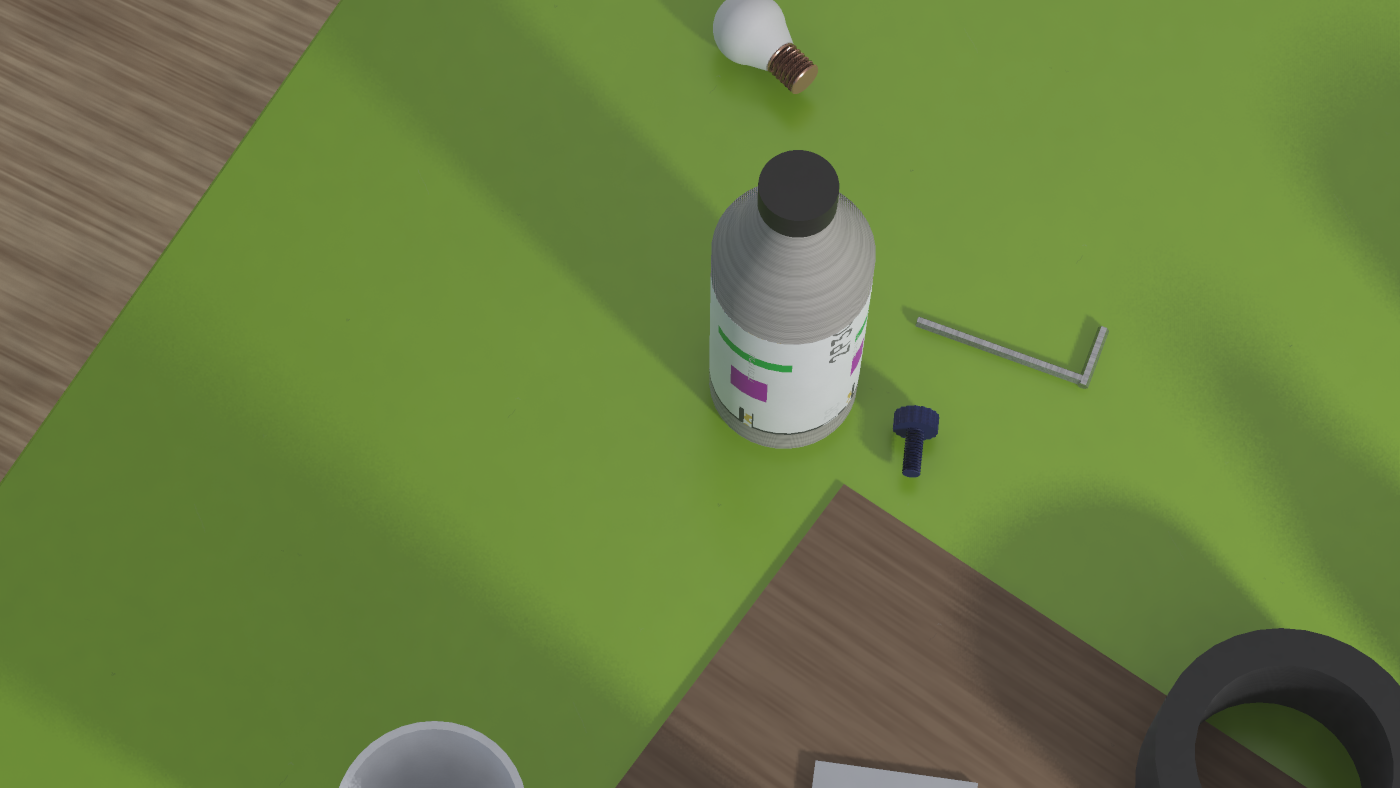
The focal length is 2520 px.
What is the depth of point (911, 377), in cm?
108.7
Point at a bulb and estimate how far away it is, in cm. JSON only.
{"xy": [762, 41], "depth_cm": 112.5}
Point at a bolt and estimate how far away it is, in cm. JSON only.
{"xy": [915, 433], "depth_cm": 106.1}
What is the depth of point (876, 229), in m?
1.117
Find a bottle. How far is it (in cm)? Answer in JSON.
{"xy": [789, 304], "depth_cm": 95.8}
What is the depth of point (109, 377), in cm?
108.5
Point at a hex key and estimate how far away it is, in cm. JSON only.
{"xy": [1023, 358], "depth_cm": 108.6}
